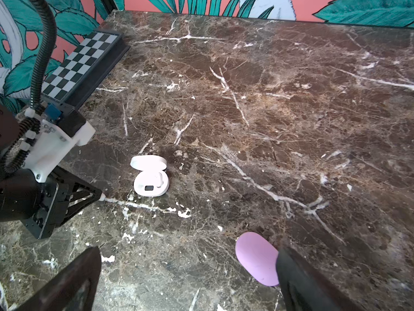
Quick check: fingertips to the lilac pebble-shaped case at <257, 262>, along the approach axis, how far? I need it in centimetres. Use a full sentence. The approach depth from the fingertips to the lilac pebble-shaped case at <257, 262> is about 7.8 cm.
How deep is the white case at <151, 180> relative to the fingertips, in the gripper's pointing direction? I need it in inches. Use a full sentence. Depth-wise, along the approach, the white case at <151, 180> lies in front of the fingers by 7.6 in.
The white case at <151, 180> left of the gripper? yes
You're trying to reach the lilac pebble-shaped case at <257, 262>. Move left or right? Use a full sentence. To line up with the lilac pebble-shaped case at <257, 262>, the gripper must shift right.
